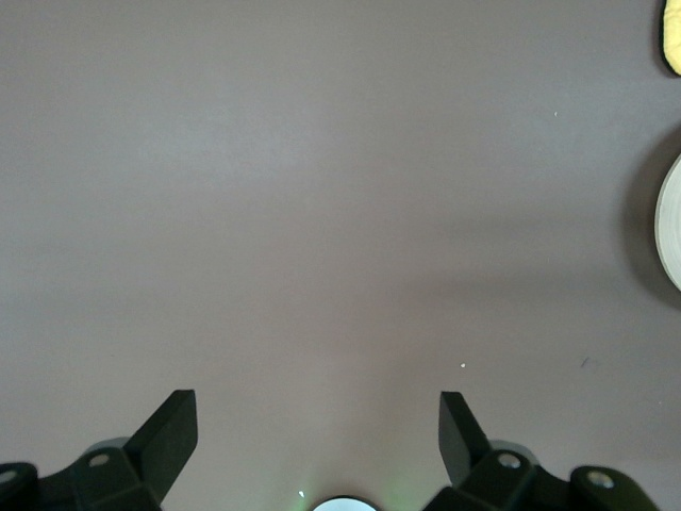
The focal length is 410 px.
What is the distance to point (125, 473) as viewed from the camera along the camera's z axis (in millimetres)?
105

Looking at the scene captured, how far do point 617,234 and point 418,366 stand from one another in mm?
355

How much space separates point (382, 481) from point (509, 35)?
0.718 meters

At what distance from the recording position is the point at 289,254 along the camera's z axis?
63.3cm

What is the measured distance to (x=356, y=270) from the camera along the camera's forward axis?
63.2cm

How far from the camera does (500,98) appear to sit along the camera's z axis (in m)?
0.572

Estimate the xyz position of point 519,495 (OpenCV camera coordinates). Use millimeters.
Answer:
(40, 54, 94)

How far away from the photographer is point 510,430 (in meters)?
0.670

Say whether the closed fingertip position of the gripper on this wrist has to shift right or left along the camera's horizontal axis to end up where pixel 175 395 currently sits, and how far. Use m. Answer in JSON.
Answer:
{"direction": "left", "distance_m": 0.050}

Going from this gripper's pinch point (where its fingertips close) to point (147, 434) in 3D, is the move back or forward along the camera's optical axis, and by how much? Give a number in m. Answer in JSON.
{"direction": "back", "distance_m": 0.045}

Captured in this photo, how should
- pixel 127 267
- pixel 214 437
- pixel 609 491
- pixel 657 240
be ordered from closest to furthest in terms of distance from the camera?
pixel 609 491 < pixel 657 240 < pixel 127 267 < pixel 214 437

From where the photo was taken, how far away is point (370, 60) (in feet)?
1.872

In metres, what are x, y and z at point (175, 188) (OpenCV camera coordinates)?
(-0.256, -0.108, 0.624)

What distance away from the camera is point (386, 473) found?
69.9 cm

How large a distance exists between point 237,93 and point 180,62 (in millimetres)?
93

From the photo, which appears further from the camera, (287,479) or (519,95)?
(287,479)

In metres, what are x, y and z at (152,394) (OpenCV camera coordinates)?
(-0.325, 0.228, 0.696)

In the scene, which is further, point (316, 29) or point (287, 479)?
point (287, 479)

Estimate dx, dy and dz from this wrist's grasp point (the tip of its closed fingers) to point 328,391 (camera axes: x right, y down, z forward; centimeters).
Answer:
(-1.5, 15.2, 51.1)

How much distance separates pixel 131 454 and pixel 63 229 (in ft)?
2.174

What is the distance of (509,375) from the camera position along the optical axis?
0.652 metres

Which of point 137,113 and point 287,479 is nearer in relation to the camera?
point 137,113

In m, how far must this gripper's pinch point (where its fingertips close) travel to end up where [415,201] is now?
0.479

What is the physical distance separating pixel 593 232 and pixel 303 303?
0.445 metres

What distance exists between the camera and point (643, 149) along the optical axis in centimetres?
57.5

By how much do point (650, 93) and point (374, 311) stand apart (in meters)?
0.491

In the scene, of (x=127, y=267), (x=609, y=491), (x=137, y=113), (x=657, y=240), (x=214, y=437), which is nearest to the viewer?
(x=609, y=491)
